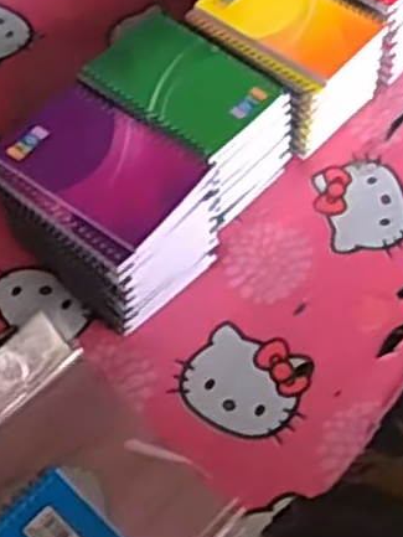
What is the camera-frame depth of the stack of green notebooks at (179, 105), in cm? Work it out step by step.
Opposite edges: (123, 28), (273, 182)
Physical size across the view ≈ 16.6 cm
Apparent size = √((273 - 123)² + (182 - 28)²) = 215 px
Focal length ≈ 910 px
Depth = focal length × physical size / apparent size = 910 × 16.6 / 215 = 70.3 cm
